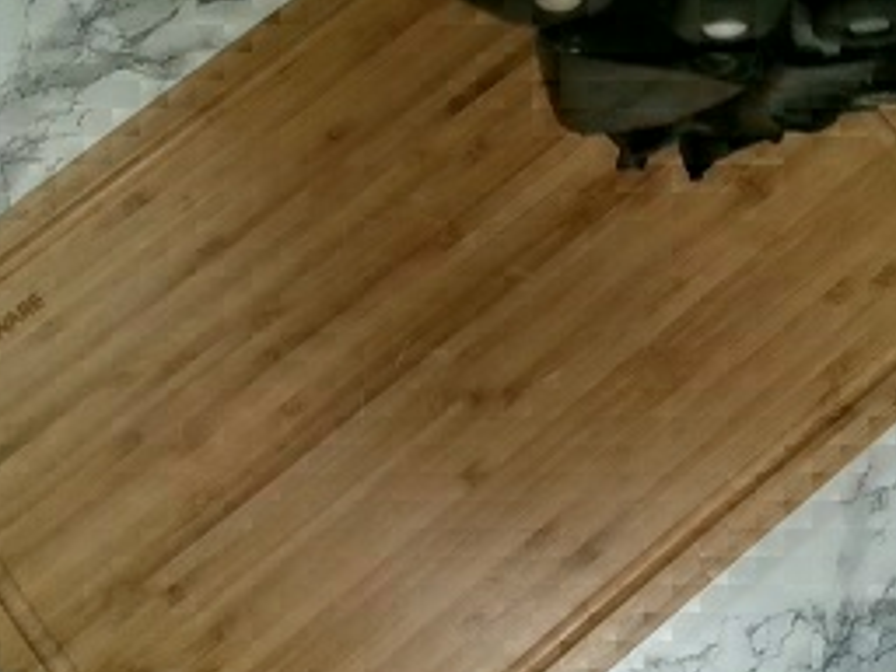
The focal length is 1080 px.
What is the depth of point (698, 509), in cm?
41.6
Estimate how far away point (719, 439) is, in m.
0.419
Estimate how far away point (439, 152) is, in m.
0.449
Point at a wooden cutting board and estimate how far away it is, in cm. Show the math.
Pixel: (421, 428)
Edges: (213, 60), (644, 634)
Size in pixels = sqrt((644 - 213)^2 + (634 - 60)^2) = 718 px
Actual size: about 29.6 cm
Depth = focal length * actual size / size in pixels = 1080 * 29.6 / 718 = 44.5 cm
